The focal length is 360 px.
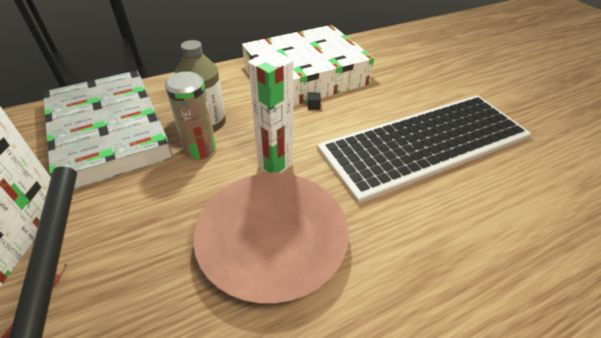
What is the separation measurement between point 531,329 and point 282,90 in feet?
1.326

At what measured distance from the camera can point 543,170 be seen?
1.898ft

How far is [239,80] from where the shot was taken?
74.6 centimetres

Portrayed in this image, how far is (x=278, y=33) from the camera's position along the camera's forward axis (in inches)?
88.13

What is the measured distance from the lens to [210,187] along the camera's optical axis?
1.764 ft

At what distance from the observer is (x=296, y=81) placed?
0.650 metres

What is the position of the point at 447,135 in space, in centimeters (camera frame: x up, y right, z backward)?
(5.7, 25.2, -60.8)

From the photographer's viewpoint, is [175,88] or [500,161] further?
[500,161]

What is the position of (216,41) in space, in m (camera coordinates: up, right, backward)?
(0.772, -0.509, -2.146)

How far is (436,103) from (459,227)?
29.9cm

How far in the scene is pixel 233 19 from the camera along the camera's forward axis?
2.362 metres

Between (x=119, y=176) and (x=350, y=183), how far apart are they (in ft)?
1.168

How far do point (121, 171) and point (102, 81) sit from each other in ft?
0.756

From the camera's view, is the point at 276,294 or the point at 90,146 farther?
the point at 90,146

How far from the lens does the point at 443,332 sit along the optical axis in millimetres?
397

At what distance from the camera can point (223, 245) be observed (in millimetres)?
460

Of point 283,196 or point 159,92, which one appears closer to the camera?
point 283,196

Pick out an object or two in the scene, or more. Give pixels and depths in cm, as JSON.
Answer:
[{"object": "book", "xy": [103, 128], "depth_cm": 57.7}, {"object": "box", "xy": [318, 61], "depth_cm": 68.8}, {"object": "can", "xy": [191, 114], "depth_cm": 51.0}]
